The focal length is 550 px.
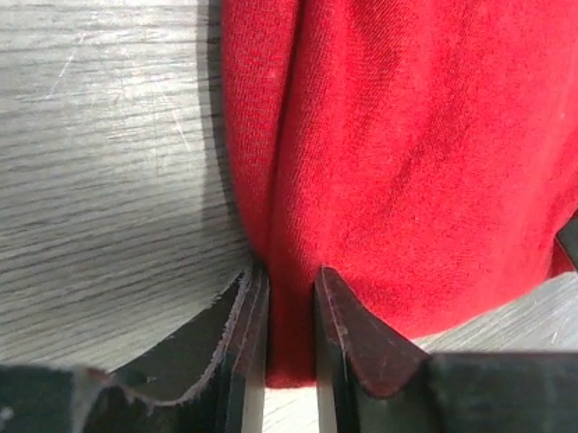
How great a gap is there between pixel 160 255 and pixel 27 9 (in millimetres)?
60

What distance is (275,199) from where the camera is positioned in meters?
0.14

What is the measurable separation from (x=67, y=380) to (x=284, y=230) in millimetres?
108

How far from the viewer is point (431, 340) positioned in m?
0.23

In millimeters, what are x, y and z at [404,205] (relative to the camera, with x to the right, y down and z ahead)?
(37, -4, 173)

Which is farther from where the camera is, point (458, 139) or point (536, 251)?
point (536, 251)

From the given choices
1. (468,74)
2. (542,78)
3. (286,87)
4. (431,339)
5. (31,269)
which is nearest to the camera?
(31,269)

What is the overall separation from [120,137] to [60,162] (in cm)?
1.3

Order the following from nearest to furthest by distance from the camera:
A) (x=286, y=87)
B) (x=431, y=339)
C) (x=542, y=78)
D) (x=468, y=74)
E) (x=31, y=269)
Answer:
(x=31, y=269), (x=286, y=87), (x=468, y=74), (x=542, y=78), (x=431, y=339)

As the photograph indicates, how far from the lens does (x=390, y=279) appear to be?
0.583 feet

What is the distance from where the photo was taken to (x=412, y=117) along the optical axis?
0.16m

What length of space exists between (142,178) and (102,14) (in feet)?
0.12

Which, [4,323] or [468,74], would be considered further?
[468,74]

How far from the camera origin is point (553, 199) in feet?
0.80

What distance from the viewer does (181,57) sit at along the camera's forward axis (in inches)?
4.68

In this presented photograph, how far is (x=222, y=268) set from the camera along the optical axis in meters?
0.14

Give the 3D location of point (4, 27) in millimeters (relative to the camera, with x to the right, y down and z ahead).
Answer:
(-50, -33, 96)

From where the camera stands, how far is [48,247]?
0.372 ft

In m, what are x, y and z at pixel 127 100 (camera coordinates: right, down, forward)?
(-0.034, -0.024, 0.114)

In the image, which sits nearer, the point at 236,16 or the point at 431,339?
the point at 236,16

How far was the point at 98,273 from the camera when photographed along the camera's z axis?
0.402 ft

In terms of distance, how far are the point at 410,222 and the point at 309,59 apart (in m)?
0.07

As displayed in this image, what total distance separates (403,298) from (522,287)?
9.8 centimetres
